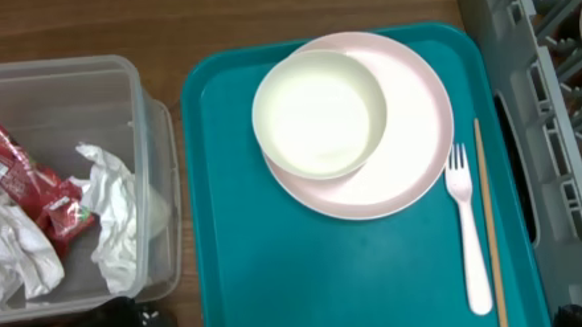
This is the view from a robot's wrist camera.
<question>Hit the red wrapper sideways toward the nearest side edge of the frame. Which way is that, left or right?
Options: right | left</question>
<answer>left</answer>
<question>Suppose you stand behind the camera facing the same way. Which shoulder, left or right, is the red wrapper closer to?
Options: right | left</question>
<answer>left</answer>
